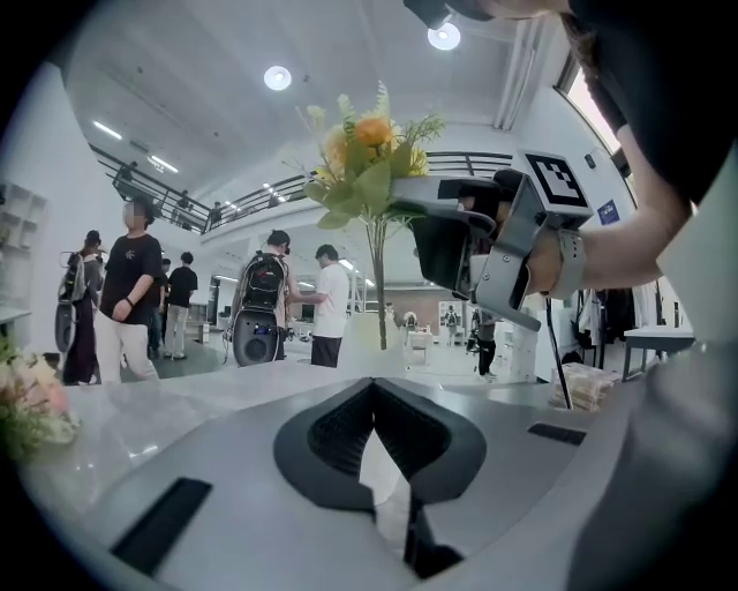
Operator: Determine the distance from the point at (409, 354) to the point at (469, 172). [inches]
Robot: 165.4
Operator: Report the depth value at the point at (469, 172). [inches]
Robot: 89.5
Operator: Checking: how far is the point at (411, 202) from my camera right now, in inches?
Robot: 5.2
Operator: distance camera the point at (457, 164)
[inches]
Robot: 94.1
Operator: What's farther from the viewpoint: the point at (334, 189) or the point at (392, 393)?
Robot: point at (334, 189)
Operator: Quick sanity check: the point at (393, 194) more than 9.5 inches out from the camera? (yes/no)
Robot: no
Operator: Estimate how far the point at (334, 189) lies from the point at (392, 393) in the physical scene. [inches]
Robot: 6.5
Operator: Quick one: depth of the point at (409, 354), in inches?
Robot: 172.5
